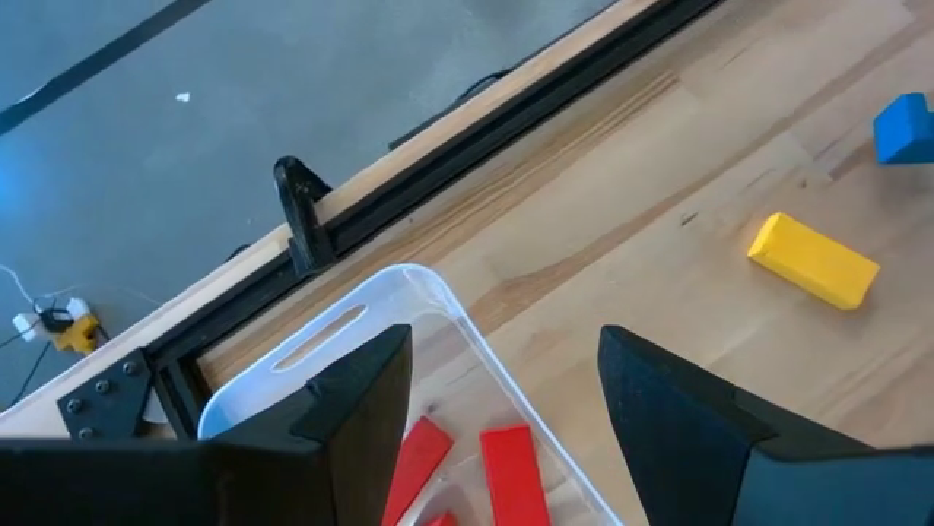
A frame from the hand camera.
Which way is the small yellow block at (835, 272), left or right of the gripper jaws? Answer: Right for the small yellow block at (835, 272).
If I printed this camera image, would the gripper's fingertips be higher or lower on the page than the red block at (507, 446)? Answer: The gripper's fingertips are higher in the camera image.
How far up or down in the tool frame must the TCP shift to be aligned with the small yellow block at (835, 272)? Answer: The gripper should go 3.9 cm down.
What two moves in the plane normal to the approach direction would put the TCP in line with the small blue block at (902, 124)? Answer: Go 23.5 cm right and 4.1 cm up.
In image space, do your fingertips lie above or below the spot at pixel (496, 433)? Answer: The fingertips appear above the spot at pixel (496, 433) in the photo.
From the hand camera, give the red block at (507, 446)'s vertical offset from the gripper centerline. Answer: 12.9 cm down.
